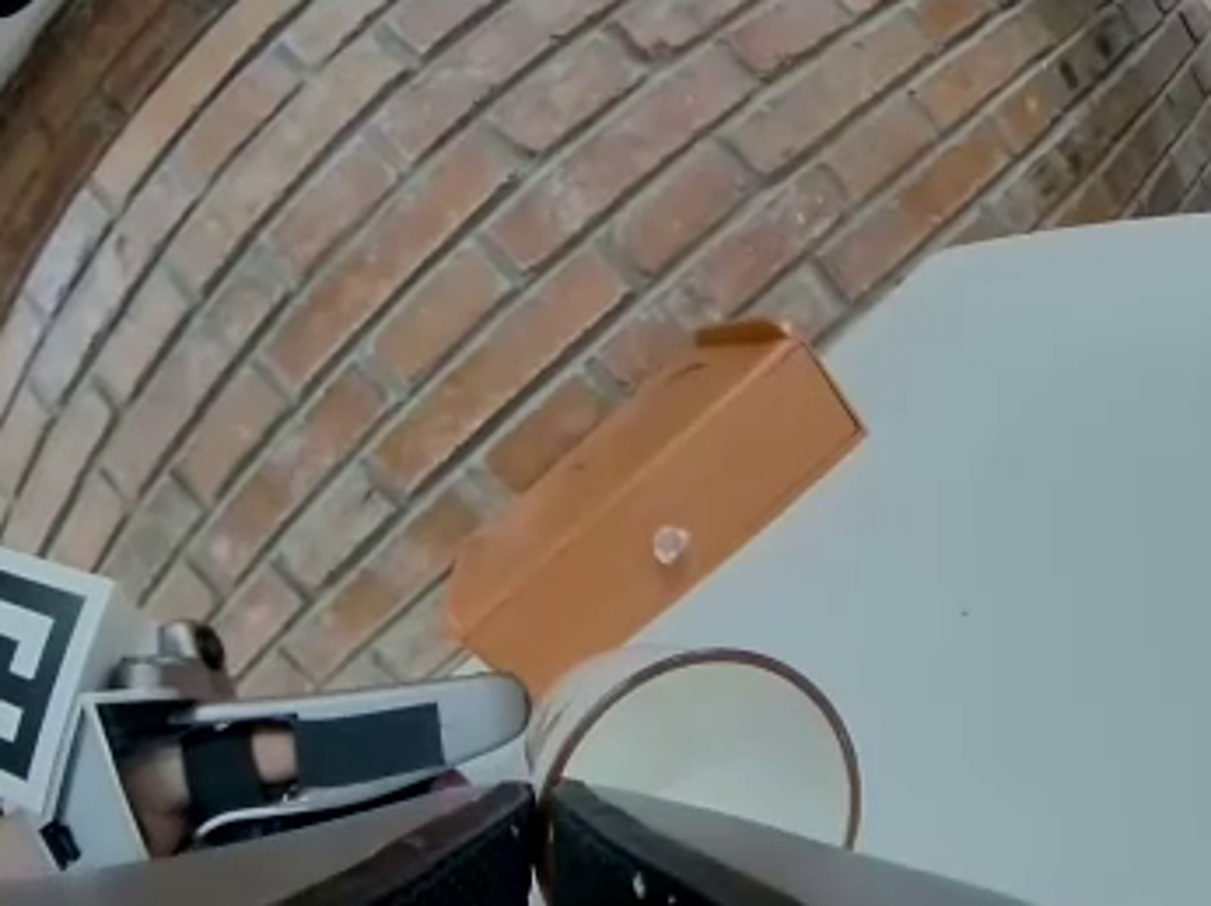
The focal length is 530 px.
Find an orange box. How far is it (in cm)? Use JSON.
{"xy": [743, 425], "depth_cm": 25.2}
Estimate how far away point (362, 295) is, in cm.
36.2
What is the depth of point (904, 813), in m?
0.117
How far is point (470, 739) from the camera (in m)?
0.154
